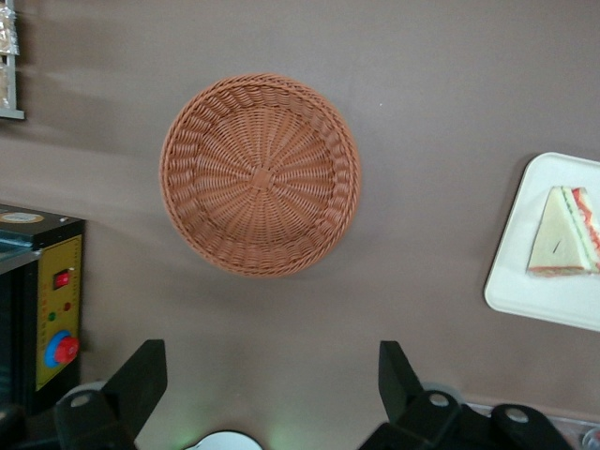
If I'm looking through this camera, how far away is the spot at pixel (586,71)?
532 mm

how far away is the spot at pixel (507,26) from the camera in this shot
522 mm

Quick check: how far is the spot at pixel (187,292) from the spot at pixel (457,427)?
581 mm

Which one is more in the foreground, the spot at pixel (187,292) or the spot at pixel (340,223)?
the spot at pixel (340,223)

